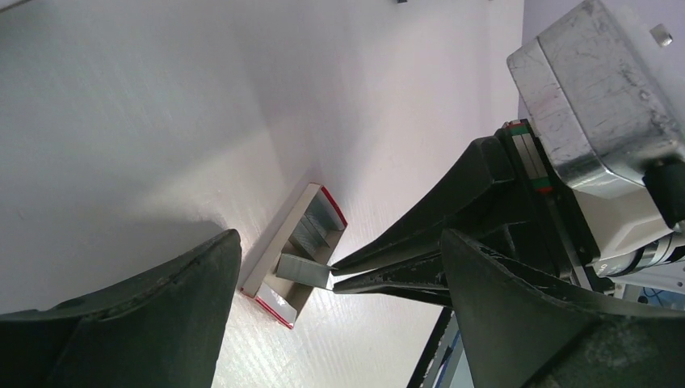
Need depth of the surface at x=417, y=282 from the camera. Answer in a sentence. The camera is separated from the surface at x=417, y=282 by 16.7cm.
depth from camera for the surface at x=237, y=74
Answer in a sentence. From the viewpoint of this photo, the surface at x=237, y=74 is 14.3cm away.
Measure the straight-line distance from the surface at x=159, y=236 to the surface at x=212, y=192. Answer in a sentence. A straight line from the surface at x=159, y=236 to the surface at x=212, y=192 would be 2.6cm long.
